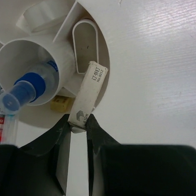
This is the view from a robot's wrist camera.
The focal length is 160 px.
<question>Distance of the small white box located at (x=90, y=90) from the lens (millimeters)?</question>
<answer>About 127 mm</answer>
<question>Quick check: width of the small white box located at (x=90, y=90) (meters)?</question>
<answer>About 0.015 m</answer>
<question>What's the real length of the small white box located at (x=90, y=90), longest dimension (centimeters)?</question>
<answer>About 5.9 cm</answer>
